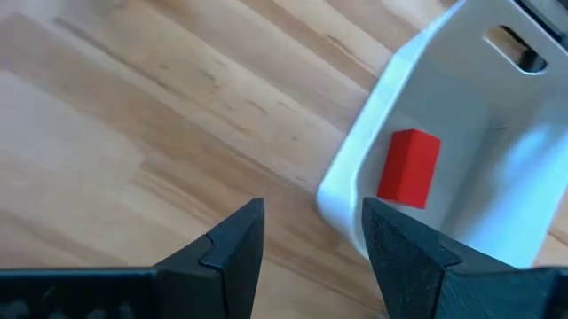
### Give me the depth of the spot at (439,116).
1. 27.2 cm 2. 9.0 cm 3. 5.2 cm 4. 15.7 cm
1

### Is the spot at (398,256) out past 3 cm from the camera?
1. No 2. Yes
2

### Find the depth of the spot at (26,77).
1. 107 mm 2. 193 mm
2

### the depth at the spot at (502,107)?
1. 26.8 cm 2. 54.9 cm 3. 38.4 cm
1

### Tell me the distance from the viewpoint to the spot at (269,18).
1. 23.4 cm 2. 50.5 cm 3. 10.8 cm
1

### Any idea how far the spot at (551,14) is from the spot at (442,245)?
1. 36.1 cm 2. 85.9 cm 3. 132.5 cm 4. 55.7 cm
1

